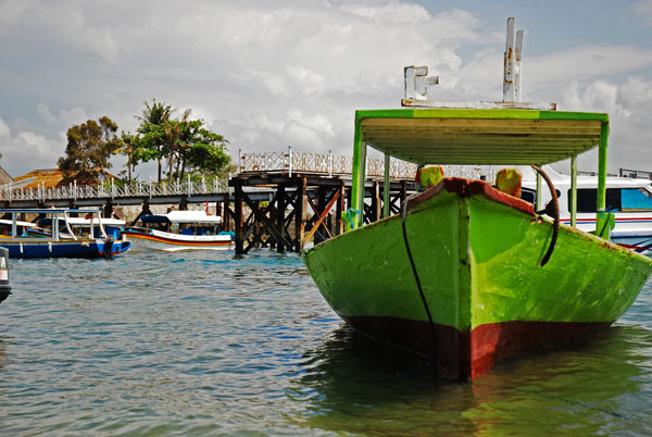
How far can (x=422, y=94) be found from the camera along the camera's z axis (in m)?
6.86

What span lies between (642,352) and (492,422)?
3.26 m

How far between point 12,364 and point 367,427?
3686 mm

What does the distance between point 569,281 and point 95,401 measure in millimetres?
4180

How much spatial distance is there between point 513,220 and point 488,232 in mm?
265

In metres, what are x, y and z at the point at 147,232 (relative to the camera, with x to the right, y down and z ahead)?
(-9.42, 0.72, 33.81)

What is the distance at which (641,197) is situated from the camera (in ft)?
62.8

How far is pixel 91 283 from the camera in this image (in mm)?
14812

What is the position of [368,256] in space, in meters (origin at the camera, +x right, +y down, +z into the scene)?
(0.39, 0.34, 5.86)

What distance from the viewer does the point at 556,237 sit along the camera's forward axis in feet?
17.3

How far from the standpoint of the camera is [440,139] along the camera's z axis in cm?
762

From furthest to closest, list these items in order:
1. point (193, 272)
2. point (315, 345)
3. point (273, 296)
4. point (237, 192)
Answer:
point (237, 192)
point (193, 272)
point (273, 296)
point (315, 345)

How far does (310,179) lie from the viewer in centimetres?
2552

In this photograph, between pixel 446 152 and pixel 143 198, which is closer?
pixel 446 152

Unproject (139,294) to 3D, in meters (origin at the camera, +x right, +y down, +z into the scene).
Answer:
(-3.58, 1.45, 12.34)

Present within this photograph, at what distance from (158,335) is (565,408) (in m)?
4.80

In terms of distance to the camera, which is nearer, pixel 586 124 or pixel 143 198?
pixel 586 124

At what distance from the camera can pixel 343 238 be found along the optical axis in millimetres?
6094

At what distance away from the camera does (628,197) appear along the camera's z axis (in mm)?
19141

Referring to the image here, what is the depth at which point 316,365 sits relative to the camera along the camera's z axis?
20.2 ft

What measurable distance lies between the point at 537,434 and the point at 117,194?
144 feet

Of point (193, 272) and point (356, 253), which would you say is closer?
point (356, 253)

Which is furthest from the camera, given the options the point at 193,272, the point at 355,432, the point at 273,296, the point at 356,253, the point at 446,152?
the point at 193,272
